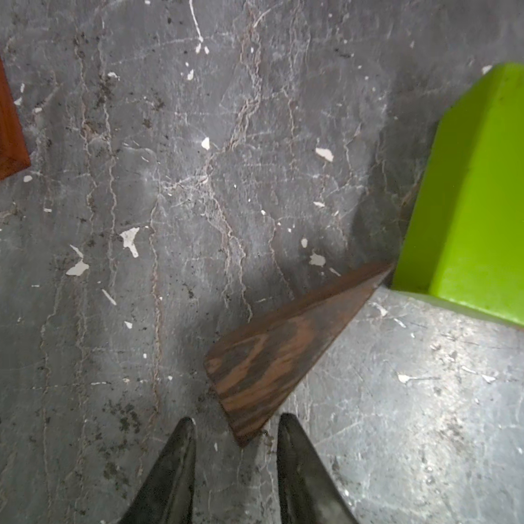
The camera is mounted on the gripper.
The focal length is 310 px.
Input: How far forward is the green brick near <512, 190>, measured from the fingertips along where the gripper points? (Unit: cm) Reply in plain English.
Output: Ignoring sideways offset, the green brick near <512, 190> is ahead of the fingertips along the tool axis by 1.5 cm.
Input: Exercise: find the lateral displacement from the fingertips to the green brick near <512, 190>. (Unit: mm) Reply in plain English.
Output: Lining my fingers up with the green brick near <512, 190> takes a sideways move of 70 mm right.
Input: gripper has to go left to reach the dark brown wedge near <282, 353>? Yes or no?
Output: no
